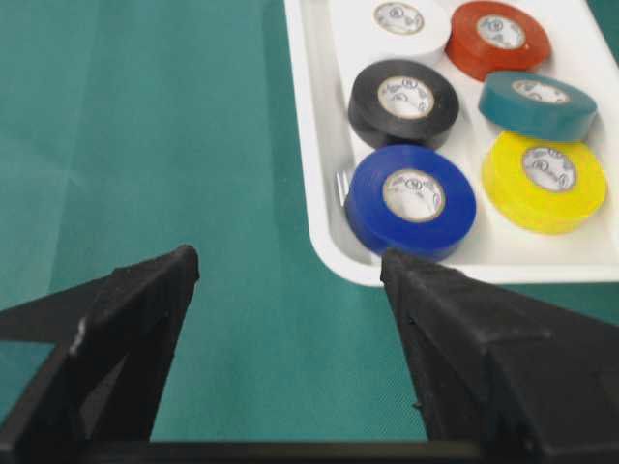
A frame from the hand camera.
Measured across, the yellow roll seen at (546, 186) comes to 7.6 cm.
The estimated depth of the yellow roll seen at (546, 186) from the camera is 41.2 cm.
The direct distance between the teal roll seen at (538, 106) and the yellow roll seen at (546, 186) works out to 5.5 cm.
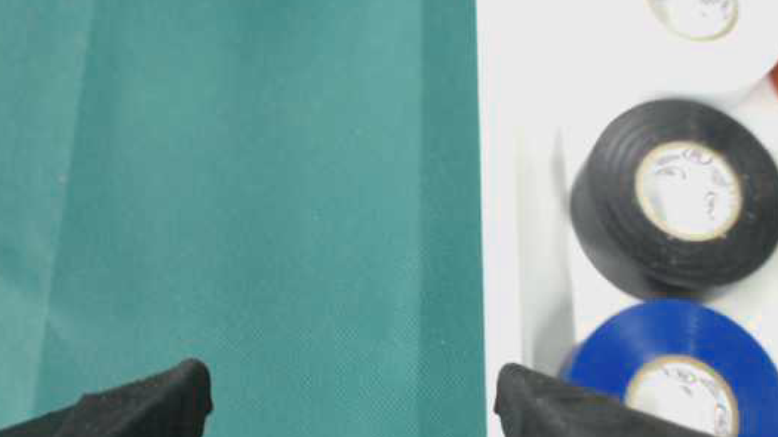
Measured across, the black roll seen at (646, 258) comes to 7.3 cm.
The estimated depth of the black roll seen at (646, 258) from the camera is 31.7 cm.
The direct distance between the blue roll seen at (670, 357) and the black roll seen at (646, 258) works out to 3.4 cm.
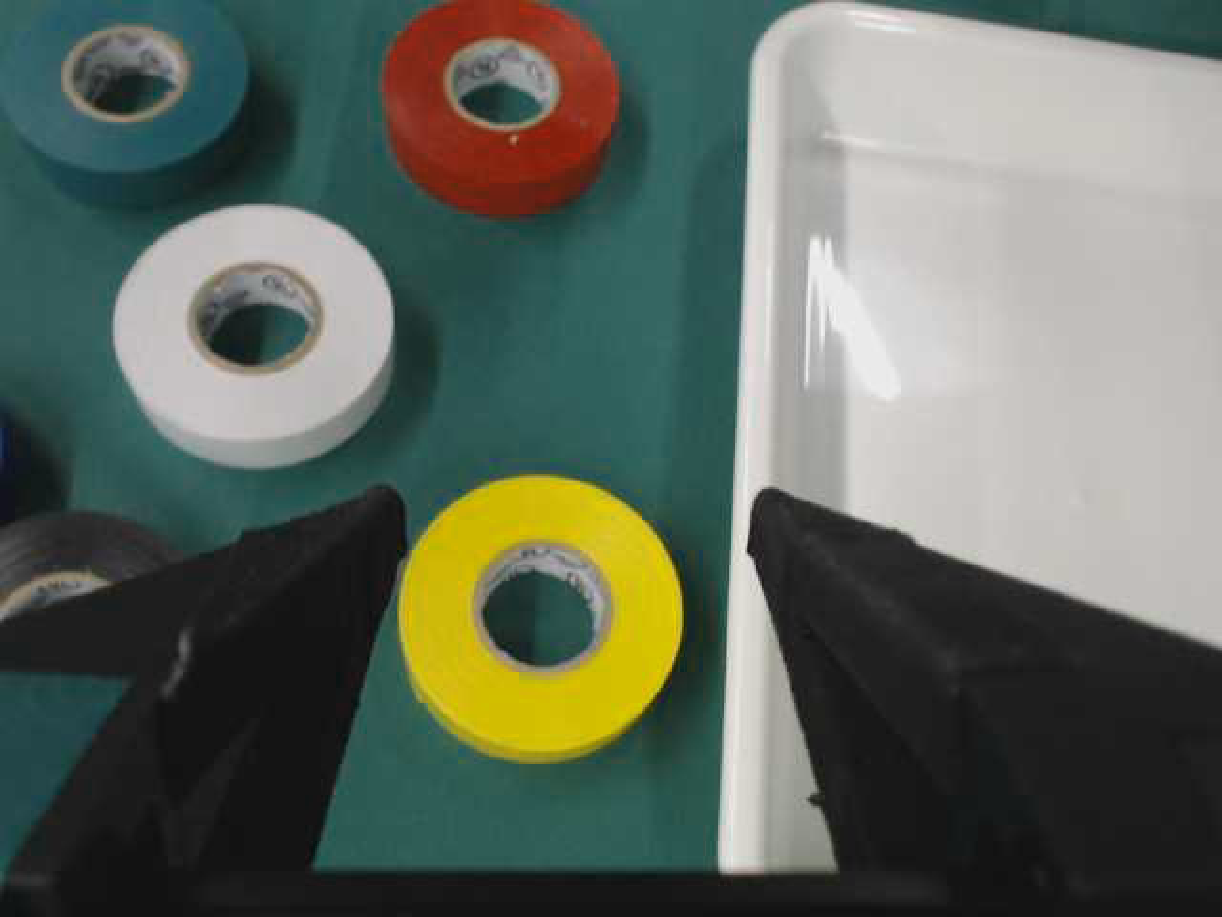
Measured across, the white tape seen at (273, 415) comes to 7.5 cm.
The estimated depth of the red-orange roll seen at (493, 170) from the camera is 37.0 cm.
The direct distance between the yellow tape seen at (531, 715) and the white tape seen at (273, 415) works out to 10.7 cm.
